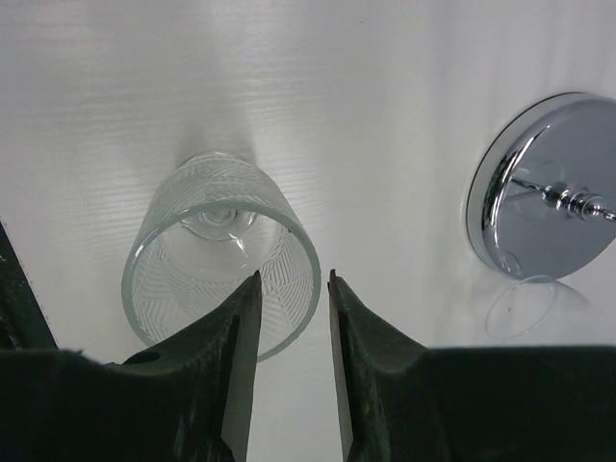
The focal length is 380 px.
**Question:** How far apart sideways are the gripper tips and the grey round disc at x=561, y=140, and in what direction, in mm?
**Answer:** 180 mm right

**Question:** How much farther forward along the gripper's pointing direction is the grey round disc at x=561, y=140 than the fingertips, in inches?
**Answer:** 5.2 in

